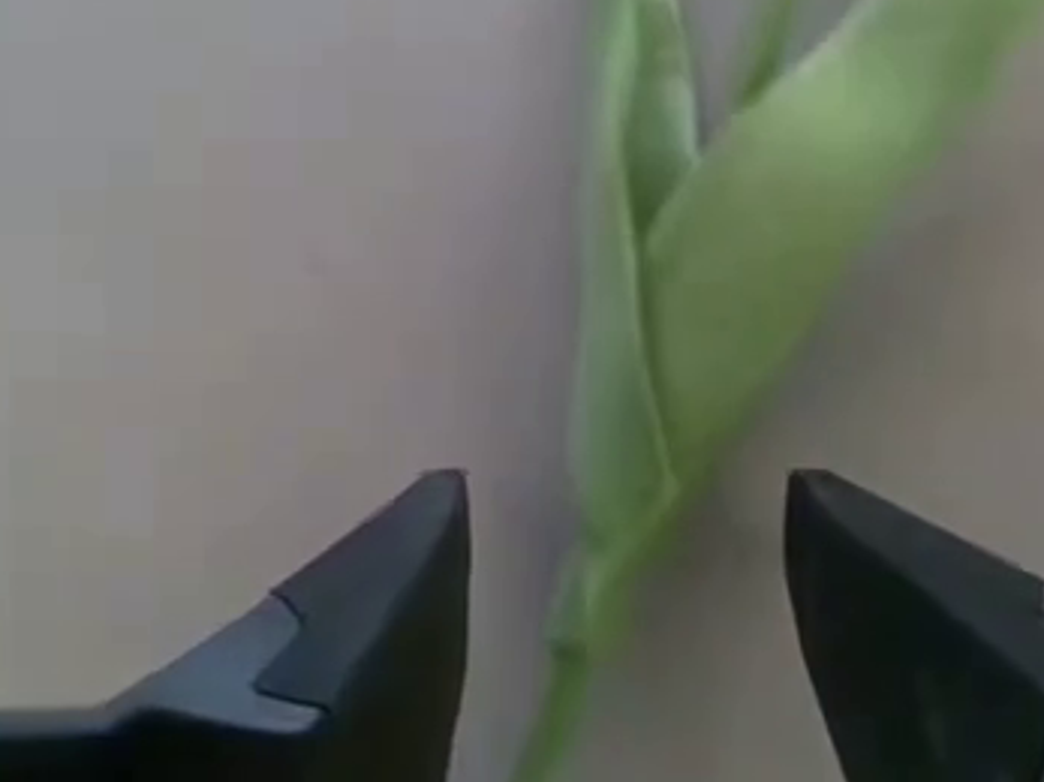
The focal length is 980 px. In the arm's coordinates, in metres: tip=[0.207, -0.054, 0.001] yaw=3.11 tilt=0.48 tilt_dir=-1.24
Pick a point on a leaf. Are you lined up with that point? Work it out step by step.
Leaf: pixel (774, 209)
Where the gripper would land: (653, 510)
Gap right in the picture ~ 0.013 m
Gap up in the picture ~ 0.030 m
Picture right, in the arm's axes = (cos(yaw), sin(yaw)) = (cos(3.11), sin(3.11)) = (-1.000, 0.032)
Picture up, in the arm's axes = (-sin(yaw), cos(yaw)) = (-0.032, -1.000)
Move = gap right * picture right + gap up * picture up = 0.013 * (-1.000, 0.032) + 0.030 * (-0.032, -1.000) = (-0.014, -0.030) m
Target = tip + move = (0.207, -0.054) + (-0.014, -0.030) = (0.193, -0.084) m
Distance to move = sqrt((-0.014)**2 + (-0.030)**2) = 0.033 m
Lined up (within 0.02 m)? 0.033 >= 0.02, so no
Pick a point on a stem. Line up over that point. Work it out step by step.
Stem: pixel (768, 22)
Where the gripper would land: (653, 510)
Gap right in the picture ~ 0.013 m
Gap up in the picture ~ 0.059 m
Picture right, in the arm's axes = (cos(yaw), sin(yaw)) = (cos(3.11), sin(3.11)) = (-1.000, 0.032)
Picture up, in the arm's axes = (-sin(yaw), cos(yaw)) = (-0.032, -1.000)
Move = gap right * picture right + gap up * picture up = 0.013 * (-1.000, 0.032) + 0.059 * (-0.032, -1.000) = (-0.015, -0.059) m
Target = tip + move = (0.207, -0.054) + (-0.015, -0.059) = (0.192, -0.113) m
Distance to move = sqrt((-0.015)**2 + (-0.059)**2) = 0.061 m
Lined up before moving (within 0.02 m)? 0.061 >= 0.02, so no
